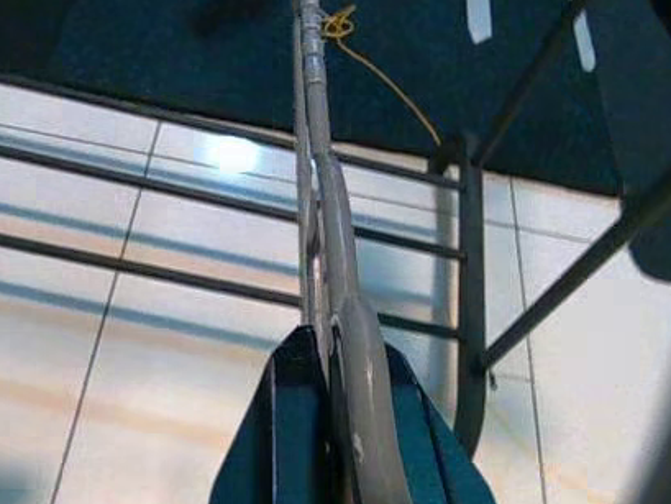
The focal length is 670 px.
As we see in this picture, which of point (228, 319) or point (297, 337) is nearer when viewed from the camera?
point (297, 337)

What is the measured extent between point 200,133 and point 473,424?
0.55m

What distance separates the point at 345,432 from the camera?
76 millimetres

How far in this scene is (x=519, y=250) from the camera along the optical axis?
990mm

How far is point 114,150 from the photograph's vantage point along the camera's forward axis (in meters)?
0.92

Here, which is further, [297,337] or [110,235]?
[110,235]

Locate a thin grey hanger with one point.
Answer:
(314, 123)

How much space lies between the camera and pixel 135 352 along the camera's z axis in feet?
2.52

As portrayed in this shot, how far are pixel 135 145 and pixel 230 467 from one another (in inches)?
36.21

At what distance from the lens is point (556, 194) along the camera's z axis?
1070 millimetres

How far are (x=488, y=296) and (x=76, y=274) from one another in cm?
54.3

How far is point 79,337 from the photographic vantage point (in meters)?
0.76

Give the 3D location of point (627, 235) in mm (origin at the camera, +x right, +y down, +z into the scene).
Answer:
(225, -13, 544)

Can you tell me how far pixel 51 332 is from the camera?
2.475 ft

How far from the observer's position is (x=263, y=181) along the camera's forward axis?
3.131ft

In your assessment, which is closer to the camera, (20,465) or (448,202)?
(20,465)

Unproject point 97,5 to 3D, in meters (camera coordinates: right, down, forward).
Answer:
(-0.386, -0.399, 1.046)

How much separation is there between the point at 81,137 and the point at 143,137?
0.286ft
